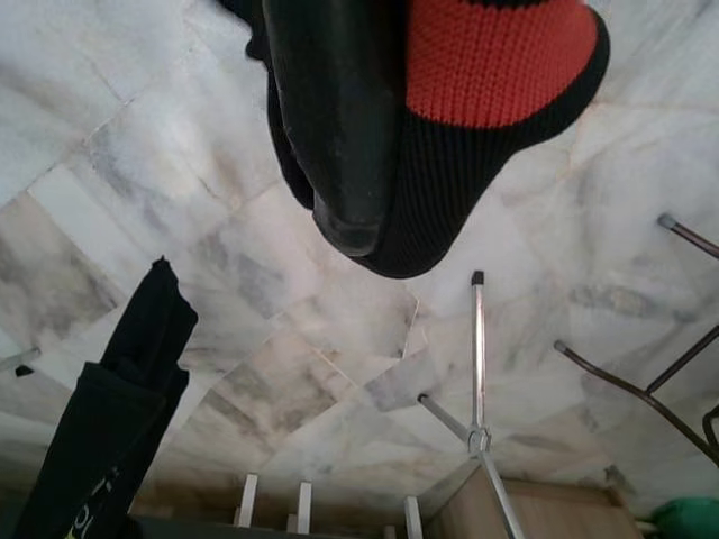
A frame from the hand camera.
I'm checking: point (366,387) further than 70 cm from the camera? Reply YES or NO. -> YES
What depth does the camera see point (401,258) at? A rough figure will do. -> roughly 9 cm
If I drew a straight line from the red-and-black knit cloth near (494,69) to point (420,298), how long would it be? A rough figure will do. -> roughly 101 cm
depth of the red-and-black knit cloth near (494,69)
A rough figure will do. -> roughly 6 cm
In this picture, how far from the camera is point (571,73)? A rough figure will do. -> roughly 6 cm
quick check: point (28,292) or point (267,387) closer to cam? -> point (28,292)
Relative to the camera, is point (164,67) nearer than point (420,298)? Reply YES or NO. -> YES
